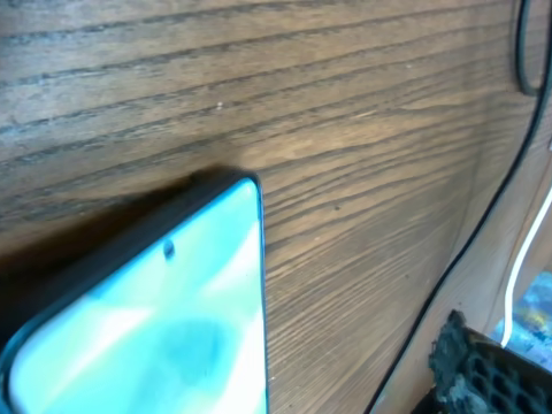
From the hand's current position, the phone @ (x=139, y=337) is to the left.
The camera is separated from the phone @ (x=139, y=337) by 84 millimetres.
